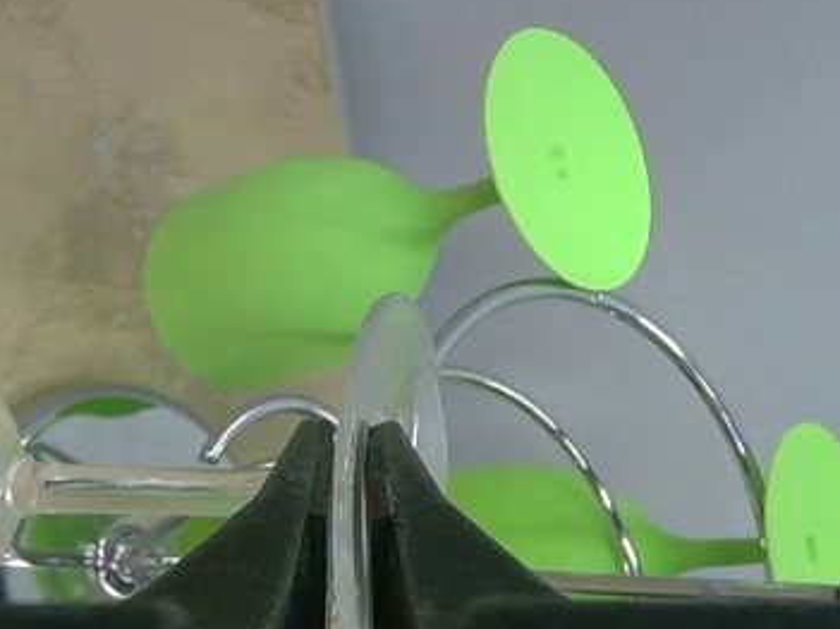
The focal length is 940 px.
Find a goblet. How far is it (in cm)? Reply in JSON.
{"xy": [271, 266], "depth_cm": 30.9}
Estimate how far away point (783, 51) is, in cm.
42.7
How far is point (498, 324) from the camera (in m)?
0.550
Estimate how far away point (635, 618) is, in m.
0.034
